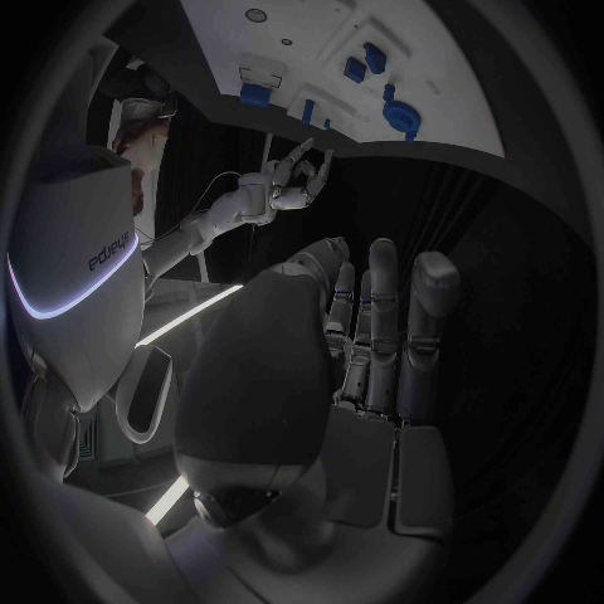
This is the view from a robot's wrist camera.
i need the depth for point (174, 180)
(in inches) 43.2in.
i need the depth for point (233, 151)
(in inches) 46.7in.
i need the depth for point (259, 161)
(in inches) 50.9in.
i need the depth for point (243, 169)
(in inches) 50.5in.
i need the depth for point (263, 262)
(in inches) 67.0in.
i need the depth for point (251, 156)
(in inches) 49.4in.
